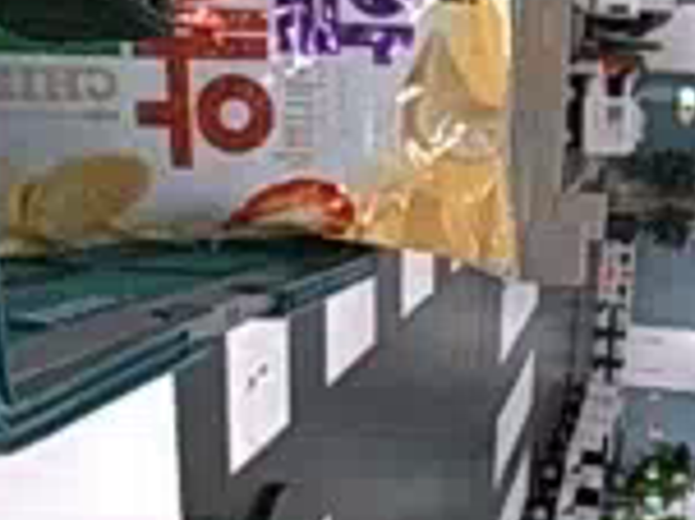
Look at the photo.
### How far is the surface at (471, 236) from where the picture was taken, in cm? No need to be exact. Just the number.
43

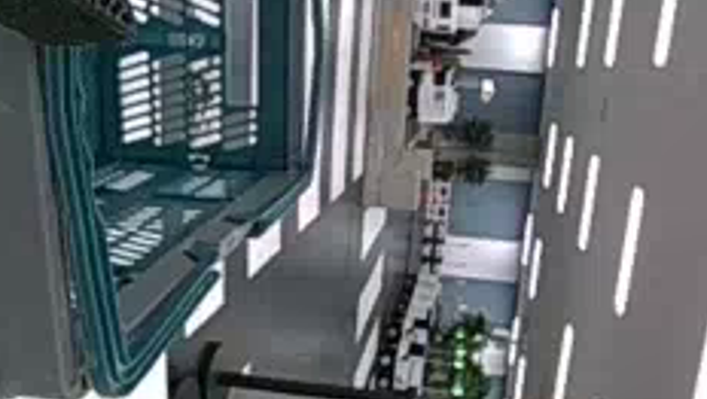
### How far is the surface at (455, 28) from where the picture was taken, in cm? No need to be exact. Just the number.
931

